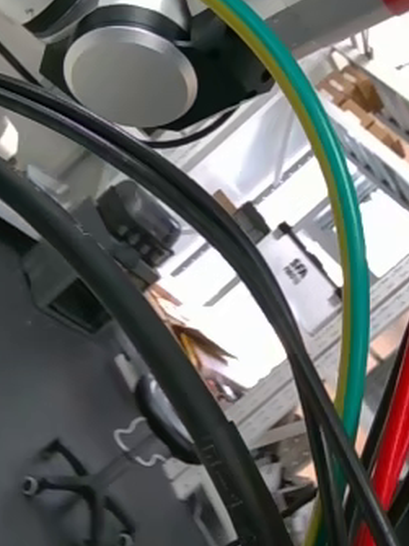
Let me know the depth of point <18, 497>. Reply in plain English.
Point <18, 497> appears at a camera distance of 1744 millimeters.

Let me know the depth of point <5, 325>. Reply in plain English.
Point <5, 325> appears at a camera distance of 2419 millimeters.

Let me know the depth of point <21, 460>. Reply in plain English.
Point <21, 460> appears at a camera distance of 1881 millimeters.

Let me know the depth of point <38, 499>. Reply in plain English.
Point <38, 499> appears at a camera distance of 1806 millimeters.

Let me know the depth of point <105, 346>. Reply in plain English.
Point <105, 346> appears at a camera distance of 3059 millimeters.

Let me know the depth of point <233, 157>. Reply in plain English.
Point <233, 157> appears at a camera distance of 3524 millimeters.

